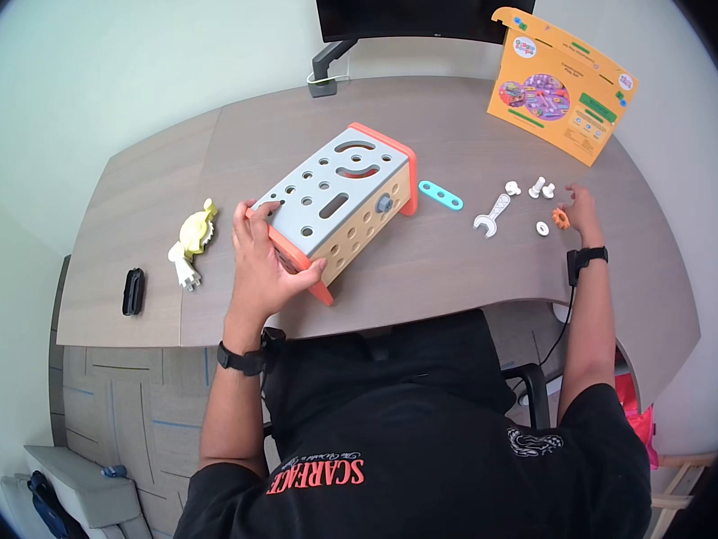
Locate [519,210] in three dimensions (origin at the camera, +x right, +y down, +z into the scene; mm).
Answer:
(363, -130, 537)

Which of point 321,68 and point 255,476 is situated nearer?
point 255,476

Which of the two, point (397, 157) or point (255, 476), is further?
point (397, 157)

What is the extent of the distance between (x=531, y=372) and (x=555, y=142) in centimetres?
68.2

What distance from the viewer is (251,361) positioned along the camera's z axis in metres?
0.330

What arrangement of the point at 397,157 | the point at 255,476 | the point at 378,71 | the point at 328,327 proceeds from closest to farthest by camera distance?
the point at 255,476 < the point at 397,157 < the point at 328,327 < the point at 378,71

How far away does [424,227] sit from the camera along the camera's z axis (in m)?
0.525

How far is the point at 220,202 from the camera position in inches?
22.34

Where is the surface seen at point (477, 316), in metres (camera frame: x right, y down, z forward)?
(0.269, 0.106, 0.579)

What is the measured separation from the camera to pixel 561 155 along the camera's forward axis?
0.629m

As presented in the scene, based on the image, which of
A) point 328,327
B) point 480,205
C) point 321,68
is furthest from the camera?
point 321,68

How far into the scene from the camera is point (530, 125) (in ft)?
2.114

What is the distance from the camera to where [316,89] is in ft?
2.425

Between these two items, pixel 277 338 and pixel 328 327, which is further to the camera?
pixel 328 327

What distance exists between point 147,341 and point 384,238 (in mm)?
543

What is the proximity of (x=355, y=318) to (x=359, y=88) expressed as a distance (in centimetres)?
72.1

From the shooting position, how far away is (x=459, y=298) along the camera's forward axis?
472mm

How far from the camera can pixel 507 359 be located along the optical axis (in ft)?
3.632

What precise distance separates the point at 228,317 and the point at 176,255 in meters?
0.260

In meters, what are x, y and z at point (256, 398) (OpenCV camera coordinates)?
(-0.144, 0.186, 0.345)

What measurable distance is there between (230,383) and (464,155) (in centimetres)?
67.7

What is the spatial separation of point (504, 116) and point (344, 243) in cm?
69.1

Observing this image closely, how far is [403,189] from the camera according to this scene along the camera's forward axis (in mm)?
457
